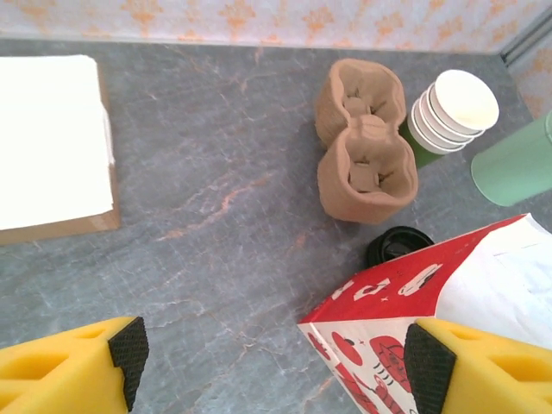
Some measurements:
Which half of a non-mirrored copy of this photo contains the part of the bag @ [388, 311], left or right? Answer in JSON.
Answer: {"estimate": "right"}
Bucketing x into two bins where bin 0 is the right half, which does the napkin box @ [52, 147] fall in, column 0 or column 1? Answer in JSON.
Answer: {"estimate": "column 1"}
